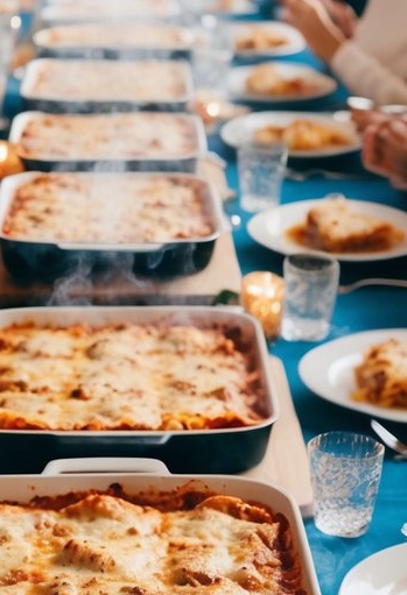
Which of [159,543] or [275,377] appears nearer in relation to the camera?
[159,543]

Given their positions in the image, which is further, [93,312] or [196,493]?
[93,312]

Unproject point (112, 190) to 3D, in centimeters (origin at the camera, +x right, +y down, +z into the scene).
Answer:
(-18, -21, 273)

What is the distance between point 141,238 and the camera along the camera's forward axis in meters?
2.48

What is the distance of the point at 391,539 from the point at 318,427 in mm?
320

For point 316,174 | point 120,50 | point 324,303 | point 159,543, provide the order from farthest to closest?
point 120,50, point 316,174, point 324,303, point 159,543

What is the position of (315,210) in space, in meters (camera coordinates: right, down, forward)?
(0.22, -0.17, 2.73)

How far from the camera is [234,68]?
13.9 ft

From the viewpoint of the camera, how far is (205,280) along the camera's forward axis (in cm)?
244

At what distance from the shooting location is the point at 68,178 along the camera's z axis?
9.05 feet

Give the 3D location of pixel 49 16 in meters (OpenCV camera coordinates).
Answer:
(-0.51, -0.94, 4.57)

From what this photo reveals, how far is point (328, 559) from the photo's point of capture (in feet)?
5.43

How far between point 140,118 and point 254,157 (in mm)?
443

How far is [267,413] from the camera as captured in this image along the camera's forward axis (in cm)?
186

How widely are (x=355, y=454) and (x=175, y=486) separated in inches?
9.4

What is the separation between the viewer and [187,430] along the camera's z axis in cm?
177

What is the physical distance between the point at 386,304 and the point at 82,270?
54 cm

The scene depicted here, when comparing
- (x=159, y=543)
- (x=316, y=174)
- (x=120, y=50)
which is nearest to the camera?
(x=159, y=543)

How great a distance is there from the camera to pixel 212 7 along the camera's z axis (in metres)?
4.99

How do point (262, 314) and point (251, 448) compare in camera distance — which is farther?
point (262, 314)

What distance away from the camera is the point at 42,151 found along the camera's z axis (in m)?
2.96

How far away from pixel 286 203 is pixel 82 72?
91 centimetres

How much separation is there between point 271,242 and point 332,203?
20cm
